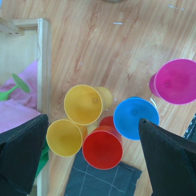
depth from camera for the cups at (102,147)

I'd estimate 394 mm.

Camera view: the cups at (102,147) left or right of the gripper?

Right, that's it.

